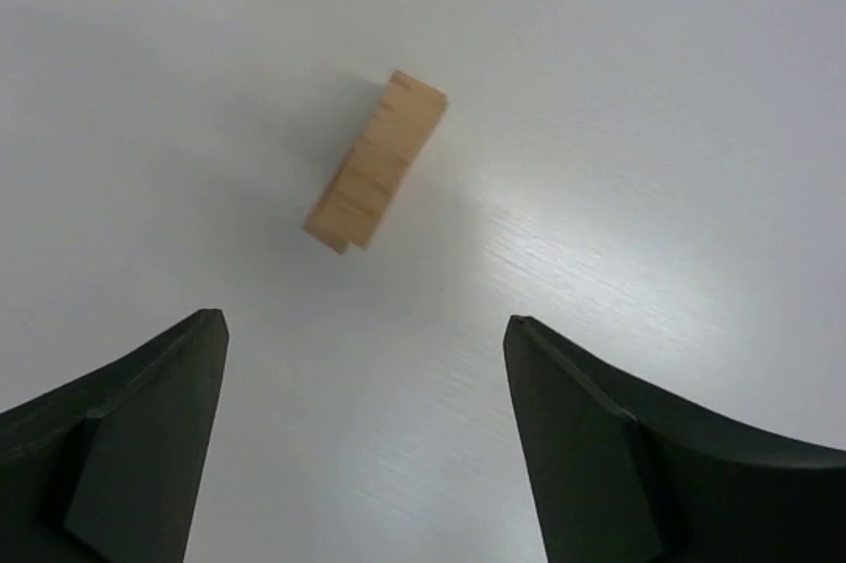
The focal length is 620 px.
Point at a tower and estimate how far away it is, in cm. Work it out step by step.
Position in the image: (375, 162)
Opposite edges: (329, 245), (425, 82)
Span in pixels = sqrt((425 - 329)**2 + (245 - 82)**2) = 189 px
Physical span ~ 9.1 cm
Depth = focal length * physical span / span in pixels = 620 * 9.1 / 189 = 29.9 cm
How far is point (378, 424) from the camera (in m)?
0.369
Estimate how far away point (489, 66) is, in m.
0.346
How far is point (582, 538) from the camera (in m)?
0.096
